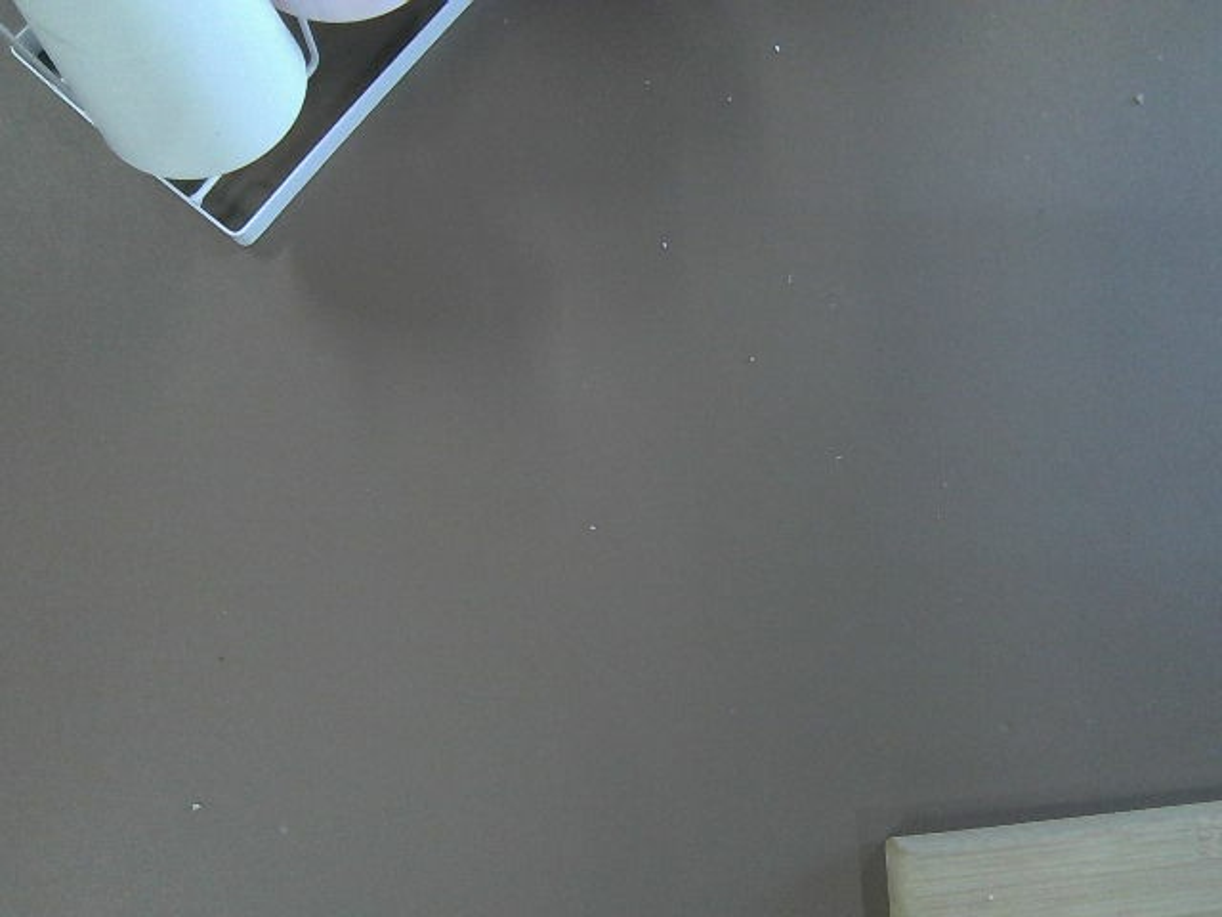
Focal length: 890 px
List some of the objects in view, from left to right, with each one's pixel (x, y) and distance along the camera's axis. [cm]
white cup: [176, 88]; 27.8 cm
white metal rack: [350, 67]; 40.7 cm
light wooden board: [1158, 862]; 39.2 cm

